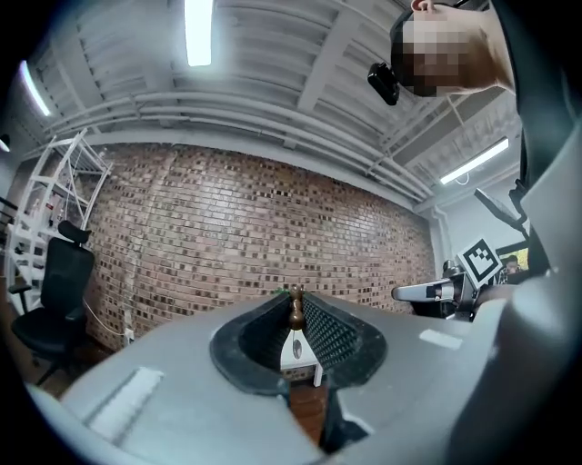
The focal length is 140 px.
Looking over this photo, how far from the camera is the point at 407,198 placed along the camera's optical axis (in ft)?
7.861

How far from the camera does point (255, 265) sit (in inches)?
43.52

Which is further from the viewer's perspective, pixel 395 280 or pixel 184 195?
pixel 395 280

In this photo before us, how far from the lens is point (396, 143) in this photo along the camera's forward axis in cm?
140.1

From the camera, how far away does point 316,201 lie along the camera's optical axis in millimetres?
1499

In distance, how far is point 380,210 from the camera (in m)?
1.896

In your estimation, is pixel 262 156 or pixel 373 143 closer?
pixel 262 156

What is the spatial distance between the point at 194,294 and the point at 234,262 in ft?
1.360

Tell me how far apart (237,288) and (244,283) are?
63mm

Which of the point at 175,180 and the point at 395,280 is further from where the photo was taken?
the point at 395,280

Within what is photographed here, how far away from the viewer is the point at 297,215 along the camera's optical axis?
137.1 centimetres

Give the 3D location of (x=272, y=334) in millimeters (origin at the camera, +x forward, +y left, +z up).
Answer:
(82, 14, -74)

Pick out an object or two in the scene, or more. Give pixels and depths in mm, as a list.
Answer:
- spoon (296,311): 101 mm

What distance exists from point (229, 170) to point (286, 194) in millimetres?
642

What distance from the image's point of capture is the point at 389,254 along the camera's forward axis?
1.705m

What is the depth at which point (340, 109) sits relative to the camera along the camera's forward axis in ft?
4.229

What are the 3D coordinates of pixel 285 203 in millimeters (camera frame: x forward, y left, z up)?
(1363, 69, 260)

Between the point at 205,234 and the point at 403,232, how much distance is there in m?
2.792
